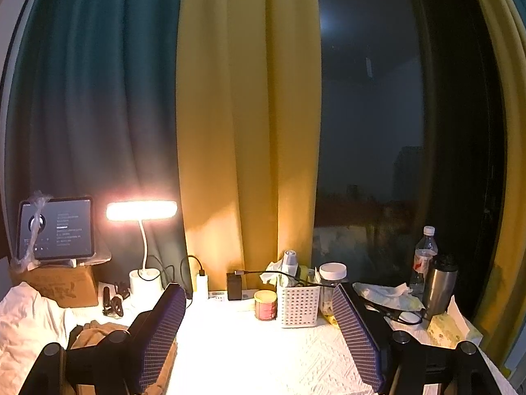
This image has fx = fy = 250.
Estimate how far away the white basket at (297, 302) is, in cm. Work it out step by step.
Actual span ≈ 9.5 cm
Edge pixels: (277, 306), (318, 306)
Apparent span = 318 − 277 = 41 px
Distance = focal length × actual span ÷ apparent span = 250 × 9.5 ÷ 41 = 57.9 cm
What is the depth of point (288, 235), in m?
0.594
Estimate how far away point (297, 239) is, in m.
0.587
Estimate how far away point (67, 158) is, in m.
0.561
